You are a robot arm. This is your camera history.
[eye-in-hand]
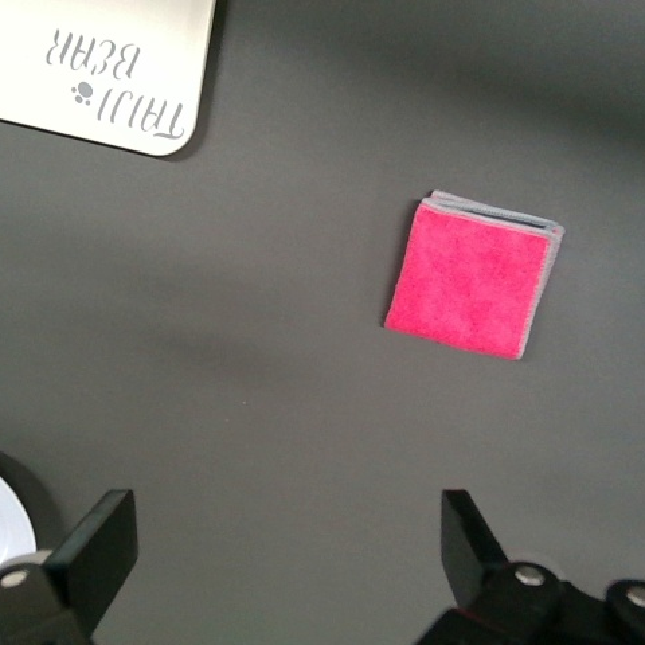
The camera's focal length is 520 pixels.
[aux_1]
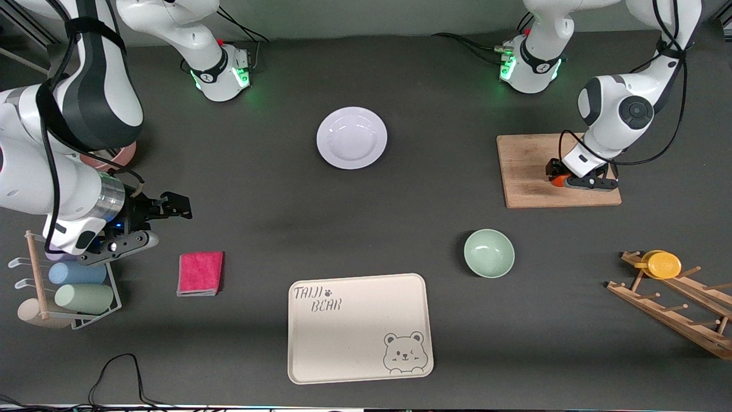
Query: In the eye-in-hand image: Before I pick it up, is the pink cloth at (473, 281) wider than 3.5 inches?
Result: Yes
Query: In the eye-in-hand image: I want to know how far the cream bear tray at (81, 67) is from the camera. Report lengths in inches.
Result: 17.6 inches
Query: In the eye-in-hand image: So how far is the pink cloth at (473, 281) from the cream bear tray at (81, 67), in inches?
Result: 15.2 inches
